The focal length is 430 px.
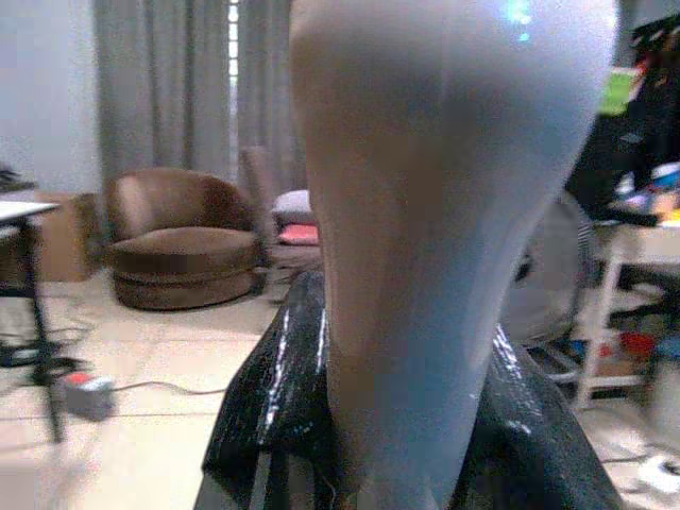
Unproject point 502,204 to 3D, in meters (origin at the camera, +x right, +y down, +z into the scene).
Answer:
(0.019, -0.006, 0.051)

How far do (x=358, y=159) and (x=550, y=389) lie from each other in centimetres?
4.3

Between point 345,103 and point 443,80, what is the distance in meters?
0.011

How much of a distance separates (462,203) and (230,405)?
4.5 cm

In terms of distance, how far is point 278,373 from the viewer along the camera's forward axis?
6.1 cm

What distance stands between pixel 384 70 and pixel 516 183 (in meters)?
0.020

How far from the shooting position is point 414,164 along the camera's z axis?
0.158ft

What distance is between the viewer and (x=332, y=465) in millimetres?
58

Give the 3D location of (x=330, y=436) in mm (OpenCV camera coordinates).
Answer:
(-2, 25, 58)

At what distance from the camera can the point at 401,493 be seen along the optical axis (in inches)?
2.22

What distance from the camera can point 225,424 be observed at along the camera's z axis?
0.061 metres

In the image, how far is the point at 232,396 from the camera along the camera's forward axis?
0.223 ft

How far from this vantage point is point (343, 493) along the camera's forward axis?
0.060 meters

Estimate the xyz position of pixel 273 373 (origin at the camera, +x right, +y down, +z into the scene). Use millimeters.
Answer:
(-10, 17, 62)

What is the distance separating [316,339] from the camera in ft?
0.209

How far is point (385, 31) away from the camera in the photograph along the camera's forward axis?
1.78 inches
